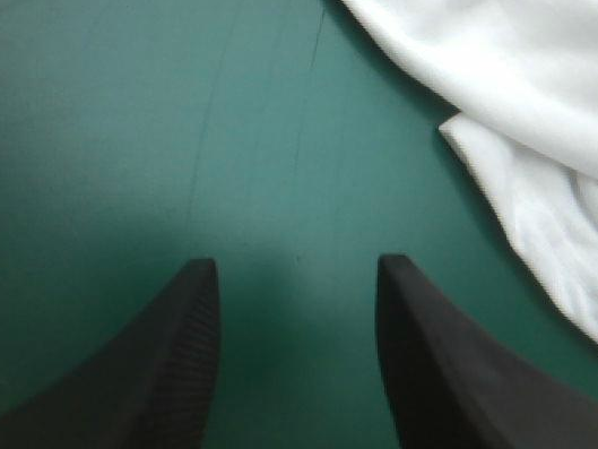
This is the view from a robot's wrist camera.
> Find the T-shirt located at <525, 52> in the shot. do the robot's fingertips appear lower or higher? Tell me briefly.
In the shot, the robot's fingertips appear lower than the T-shirt located at <525, 52>.
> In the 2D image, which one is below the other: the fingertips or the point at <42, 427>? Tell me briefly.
The point at <42, 427> appears below the fingertips in the 2D image.
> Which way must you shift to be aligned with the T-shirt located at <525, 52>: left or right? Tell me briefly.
It's right for the T-shirt located at <525, 52>.
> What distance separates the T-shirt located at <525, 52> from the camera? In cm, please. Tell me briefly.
Looks like 21.1 cm.
